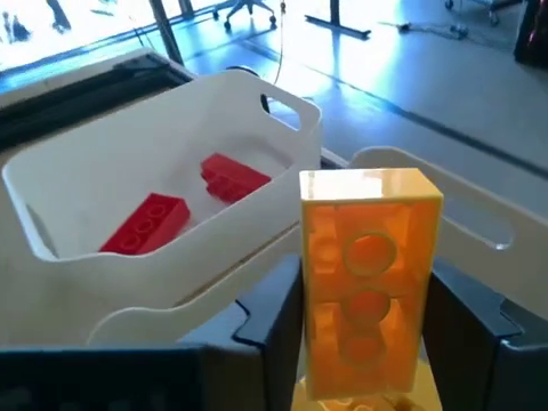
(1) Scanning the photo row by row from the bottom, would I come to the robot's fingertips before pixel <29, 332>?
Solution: Nope.
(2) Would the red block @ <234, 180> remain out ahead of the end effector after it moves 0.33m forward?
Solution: Nope.
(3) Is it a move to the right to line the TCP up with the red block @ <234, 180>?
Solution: Nope.
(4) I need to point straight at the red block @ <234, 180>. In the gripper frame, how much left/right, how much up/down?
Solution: Left: 0.081m, down: 0.027m.
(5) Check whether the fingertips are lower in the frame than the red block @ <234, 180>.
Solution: Yep.
